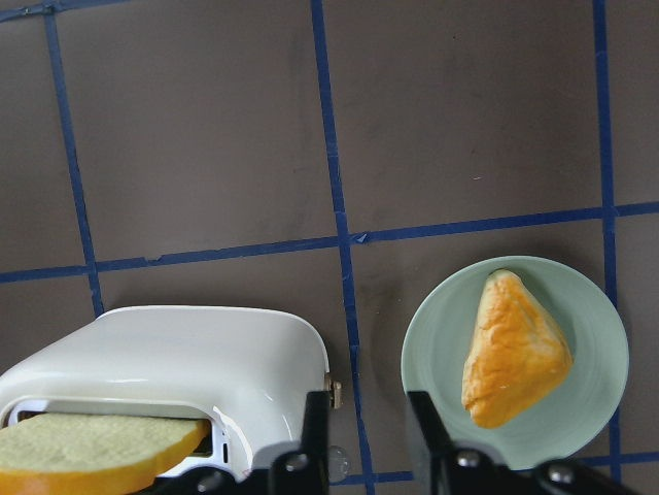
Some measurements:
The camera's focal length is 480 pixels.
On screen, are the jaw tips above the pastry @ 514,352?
no
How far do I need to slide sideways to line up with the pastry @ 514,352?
right: 14.0 cm
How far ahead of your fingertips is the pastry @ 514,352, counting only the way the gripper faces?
23.4 cm
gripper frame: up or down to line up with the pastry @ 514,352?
down
